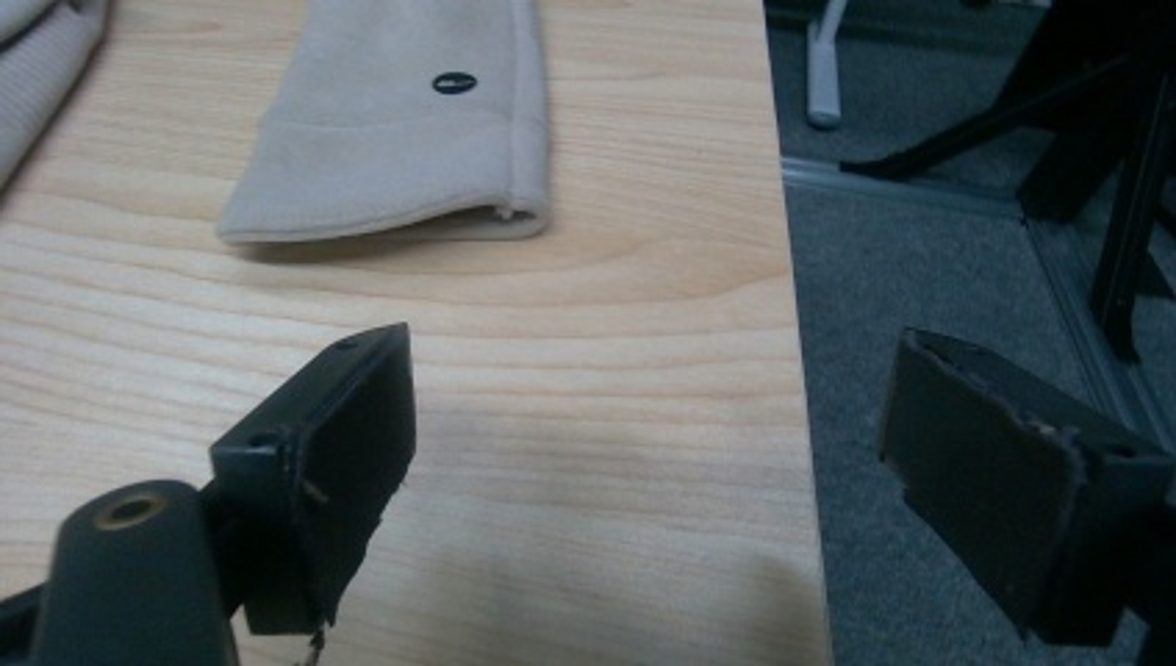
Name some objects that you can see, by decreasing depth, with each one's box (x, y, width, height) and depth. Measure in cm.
1. white metal chair leg: [807, 0, 42, 130]; 138.9 cm
2. black metal stand: [840, 0, 336, 361]; 95.1 cm
3. beige fleece cloth: [219, 0, 330, 241]; 18.9 cm

